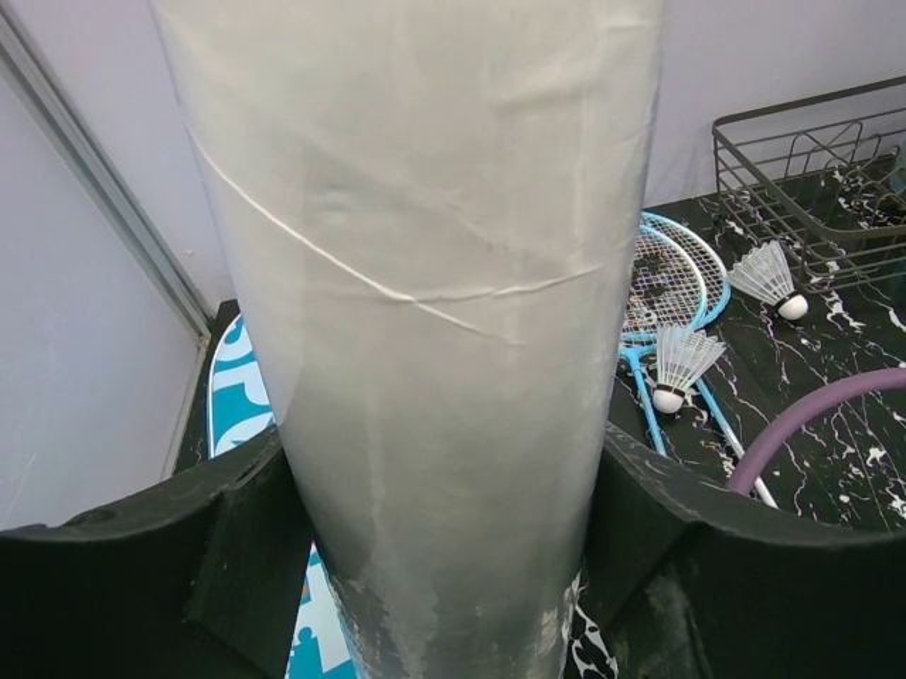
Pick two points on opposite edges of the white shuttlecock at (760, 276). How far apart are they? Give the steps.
Actual size ~ 7.0 cm
Edge pixels: (749, 252), (777, 311)
Size in pixels = sqrt((777 - 749)**2 + (311 - 252)**2) = 65 px
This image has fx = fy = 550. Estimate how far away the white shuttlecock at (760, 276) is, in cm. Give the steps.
Distance from the camera = focal length * actual size / size in pixels = 550 * 7.0 / 65 = 59.2 cm
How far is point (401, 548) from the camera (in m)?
0.092
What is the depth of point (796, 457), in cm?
46.3
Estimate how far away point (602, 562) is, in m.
0.105
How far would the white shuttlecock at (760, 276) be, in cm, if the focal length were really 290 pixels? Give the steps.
Distance from the camera = focal length * actual size / size in pixels = 290 * 7.0 / 65 = 31.2 cm
